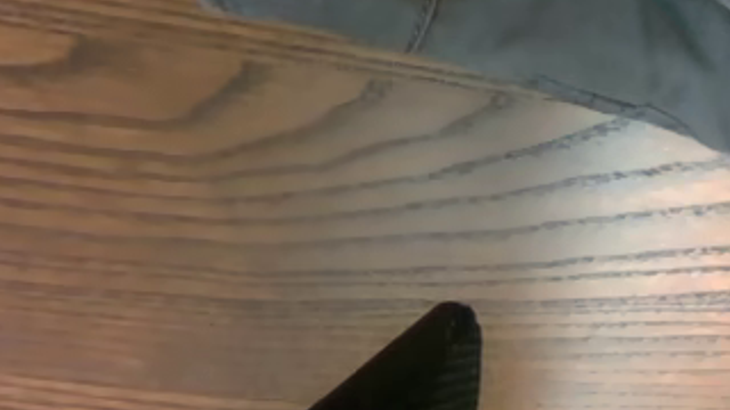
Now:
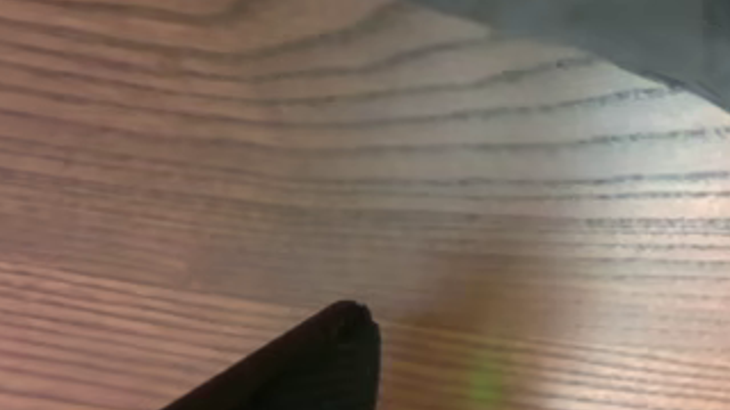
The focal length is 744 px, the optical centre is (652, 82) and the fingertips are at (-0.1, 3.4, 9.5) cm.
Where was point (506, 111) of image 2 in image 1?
[459, 201]
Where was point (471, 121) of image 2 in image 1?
[424, 211]
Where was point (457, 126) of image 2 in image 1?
[411, 216]
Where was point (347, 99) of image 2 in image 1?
[304, 194]
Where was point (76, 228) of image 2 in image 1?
[31, 332]
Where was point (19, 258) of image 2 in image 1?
out of view
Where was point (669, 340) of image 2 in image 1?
out of view
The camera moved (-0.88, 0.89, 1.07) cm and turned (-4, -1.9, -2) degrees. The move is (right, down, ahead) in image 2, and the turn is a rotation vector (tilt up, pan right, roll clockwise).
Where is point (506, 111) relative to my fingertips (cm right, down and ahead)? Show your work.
In image 1: (459, 201)
Lens distortion: small
With the camera's turn undone = (459, 201) rotated by (4, 1.9, 2) degrees = (484, 141)
Shift in y = 141 − 111 = 30 px
Pixels from centre = 141 − 82 = 59 px
Depth = (focal length × move down − pixels from centre × move ahead) ÷ shift = (744 × 0.89 − 59 × 1.07) ÷ 30 = (662.16 − 63.13) ÷ 30 = 599.03 ÷ 30 = 20.0 cm
Right of the camera = (x − centre x) × depth ÷ focal length = (506 − 652) × 20.0 ÷ 744 = -3.9 cm
Down from the camera = (y − centre y) × depth ÷ focal length = (111 − 82) × 20.0 ÷ 744 = 0.8 cm
Offset = (right, down, depth) − fingertips = (-3.9, 0.8, 20.0) − (-0.1, 3.4, 9.5) = (-3.8, -2.6, 10.5) cm
If I closed now, would that point be between the fingertips? no
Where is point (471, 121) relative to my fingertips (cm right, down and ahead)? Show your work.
In image 1: (424, 211)
Lens distortion: small
With the camera's turn undone = (424, 211) rotated by (4, 1.9, 2) degrees = (449, 150)
Shift in y = 150 − 121 = 29 px
Pixels from centre = 150 − 82 = 68 px
Depth = (focal length × move down − pixels from centre × move ahead) ÷ shift = (744 × 0.89 − 68 × 1.07) ÷ 29 = (662.16 − 72.76) ÷ 29 = 589.4 ÷ 29 = 20.3 cm
Right of the camera = (x − centre x) × depth ÷ focal length = (471 − 652) × 20.3 ÷ 744 = -4.9 cm
Down from the camera = (y − centre y) × depth ÷ focal length = (121 − 82) × 20.3 ÷ 744 = 1.1 cm
Offset = (right, down, depth) − fingertips = (-4.9, 1.1, 20.3) − (-0.1, 3.4, 9.5) = (-4.8, -2.3, 10.8) cm
If I closed now, would that point be between the fingertips? no
